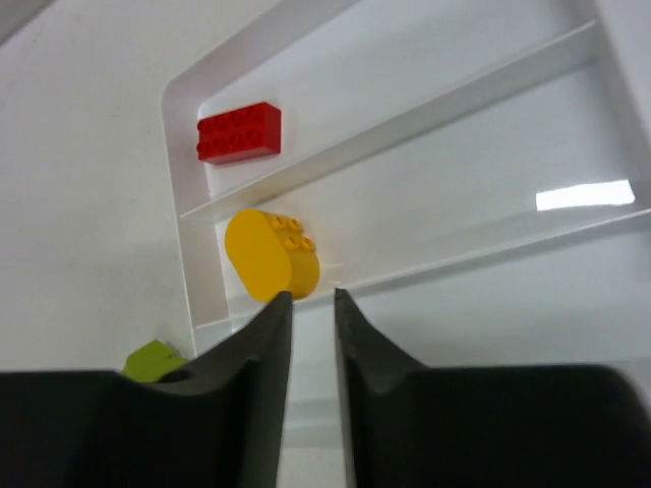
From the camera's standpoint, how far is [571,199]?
0.191 metres

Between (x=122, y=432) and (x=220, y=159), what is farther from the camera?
(x=220, y=159)

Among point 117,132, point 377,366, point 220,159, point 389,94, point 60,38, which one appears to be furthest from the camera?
point 60,38

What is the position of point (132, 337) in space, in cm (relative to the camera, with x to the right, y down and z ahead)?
(-17.5, 8.1, 35.9)

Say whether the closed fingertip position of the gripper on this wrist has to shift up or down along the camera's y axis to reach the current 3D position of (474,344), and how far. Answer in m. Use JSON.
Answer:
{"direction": "down", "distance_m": 0.032}

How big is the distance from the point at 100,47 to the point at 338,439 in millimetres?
441

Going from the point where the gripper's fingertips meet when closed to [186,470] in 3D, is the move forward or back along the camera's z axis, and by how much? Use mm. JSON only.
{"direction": "back", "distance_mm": 95}

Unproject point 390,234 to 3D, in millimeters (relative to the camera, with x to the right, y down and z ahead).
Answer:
(37, -7, 238)

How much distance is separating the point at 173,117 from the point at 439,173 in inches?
8.11

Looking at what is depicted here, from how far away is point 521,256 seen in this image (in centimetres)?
20.1

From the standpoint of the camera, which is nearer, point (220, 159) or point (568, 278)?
point (568, 278)

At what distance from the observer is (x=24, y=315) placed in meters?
0.464

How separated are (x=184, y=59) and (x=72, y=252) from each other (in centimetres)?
23.4

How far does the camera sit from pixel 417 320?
0.226 meters

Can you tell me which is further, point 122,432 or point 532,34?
point 532,34

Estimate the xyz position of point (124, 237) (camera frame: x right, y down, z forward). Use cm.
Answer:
(-19.0, -0.9, 37.3)

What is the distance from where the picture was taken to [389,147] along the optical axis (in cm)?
24.0

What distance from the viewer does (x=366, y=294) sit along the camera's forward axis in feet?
0.796

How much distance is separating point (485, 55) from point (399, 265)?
0.124 meters

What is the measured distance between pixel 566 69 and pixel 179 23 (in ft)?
1.025

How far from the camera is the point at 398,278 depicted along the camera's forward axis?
23.1 centimetres

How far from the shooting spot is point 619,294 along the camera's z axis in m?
0.179

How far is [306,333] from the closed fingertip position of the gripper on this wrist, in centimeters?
12.1

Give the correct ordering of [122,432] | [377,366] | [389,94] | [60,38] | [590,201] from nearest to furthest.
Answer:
[122,432], [377,366], [590,201], [389,94], [60,38]

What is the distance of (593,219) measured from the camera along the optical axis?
0.187m

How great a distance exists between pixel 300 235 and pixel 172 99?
150 millimetres

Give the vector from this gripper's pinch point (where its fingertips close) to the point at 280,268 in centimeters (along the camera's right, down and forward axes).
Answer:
(-2.3, -0.6, 8.8)
